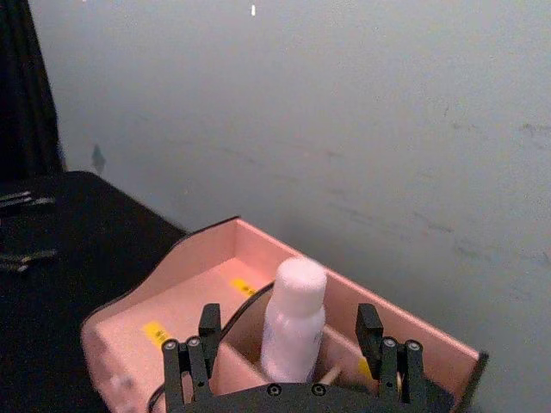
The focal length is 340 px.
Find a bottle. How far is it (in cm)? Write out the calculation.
Pixel: (292, 323)
Opposite edges: (264, 316), (325, 323)
Span in pixels = sqrt((325 - 264)^2 + (323 - 316)^2) = 61 px
Physical span ≈ 4.4 cm
Depth = focal length * physical span / span in pixels = 340 * 4.4 / 61 = 24.5 cm
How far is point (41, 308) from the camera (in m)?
0.43
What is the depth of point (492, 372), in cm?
33.7
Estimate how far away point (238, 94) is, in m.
0.45
